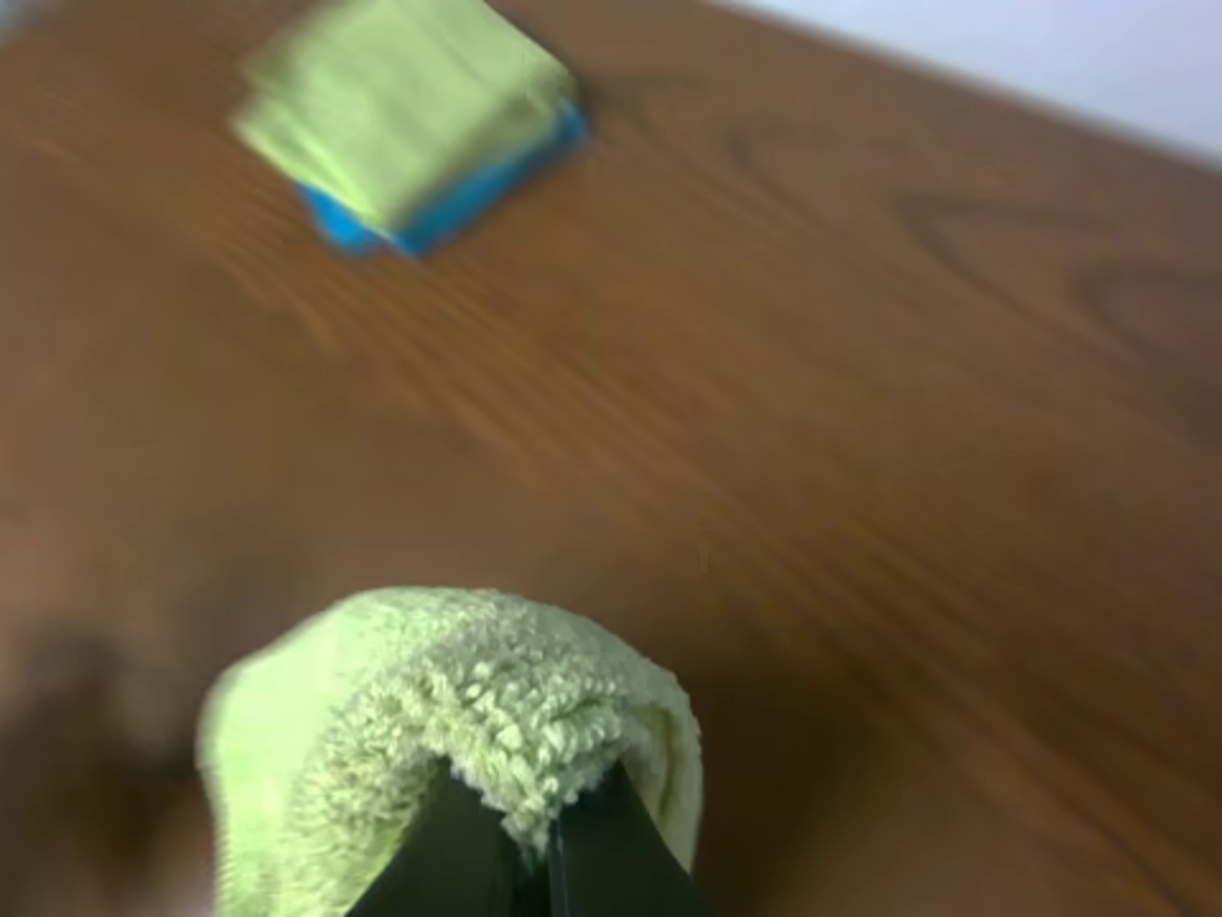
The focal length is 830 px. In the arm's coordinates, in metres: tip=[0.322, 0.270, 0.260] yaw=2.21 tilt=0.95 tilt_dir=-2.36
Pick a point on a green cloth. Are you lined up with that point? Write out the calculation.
Green cloth: pixel (411, 90)
Where the gripper would land if it went straight down: (653, 869)
Gap right in the image ≈ -0.102 m
Gap up in the image ≈ 0.379 m
Image right, in the arm's axes = (cos(yaw), sin(yaw)) = (cos(2.21), sin(2.21)) = (-0.597, 0.803)
Image up, in the arm's axes = (-sin(yaw), cos(yaw)) = (-0.803, -0.597)
Move = gap right × image right + gap up × image up = -0.102 × (-0.597, 0.803) + 0.379 × (-0.803, -0.597) = (-0.243, -0.308) m
Goal = tip + move = (0.322, 0.270) + (-0.243, -0.308) = (0.079, -0.038) m
Distance to move = √((-0.243)² + (-0.308)²) = 0.392 m
Lined up (within 0.02 m)? 0.392 ≥ 0.02, so no
